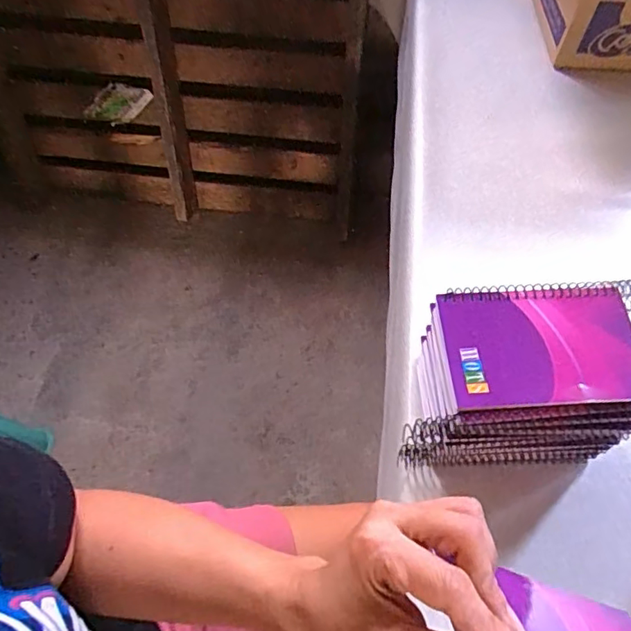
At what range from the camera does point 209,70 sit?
1222 millimetres

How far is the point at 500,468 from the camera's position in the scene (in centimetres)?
39.3

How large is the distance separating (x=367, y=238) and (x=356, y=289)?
0.148m

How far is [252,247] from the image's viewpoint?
4.744 ft

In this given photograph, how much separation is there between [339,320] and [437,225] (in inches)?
32.43

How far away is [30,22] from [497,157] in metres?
1.239

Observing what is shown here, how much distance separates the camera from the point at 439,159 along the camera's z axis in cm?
54.9

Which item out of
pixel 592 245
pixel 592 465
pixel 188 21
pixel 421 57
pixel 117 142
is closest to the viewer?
pixel 592 465

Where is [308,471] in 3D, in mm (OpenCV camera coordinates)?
(-15, 350, 1164)

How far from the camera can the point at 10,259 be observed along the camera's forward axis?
4.564 ft

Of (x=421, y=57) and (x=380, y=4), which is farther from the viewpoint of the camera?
(x=380, y=4)

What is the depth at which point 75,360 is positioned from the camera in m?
1.291

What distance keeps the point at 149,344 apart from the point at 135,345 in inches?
1.36

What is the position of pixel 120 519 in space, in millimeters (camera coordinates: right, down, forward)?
(-124, 130, 335)

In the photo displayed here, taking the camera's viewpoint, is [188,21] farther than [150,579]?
Yes

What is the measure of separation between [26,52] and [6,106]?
6.24 inches

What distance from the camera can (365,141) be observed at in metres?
1.278

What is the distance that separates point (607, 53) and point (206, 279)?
1.051 meters

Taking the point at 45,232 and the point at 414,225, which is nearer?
the point at 414,225

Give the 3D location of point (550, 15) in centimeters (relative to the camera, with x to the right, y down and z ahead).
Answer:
(30.0, -38.4, 62.0)

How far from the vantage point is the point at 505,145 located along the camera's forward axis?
0.564m

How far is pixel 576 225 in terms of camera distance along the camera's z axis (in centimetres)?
50.6

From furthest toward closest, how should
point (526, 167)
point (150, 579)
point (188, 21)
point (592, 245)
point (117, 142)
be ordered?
point (117, 142) > point (188, 21) > point (526, 167) > point (592, 245) > point (150, 579)
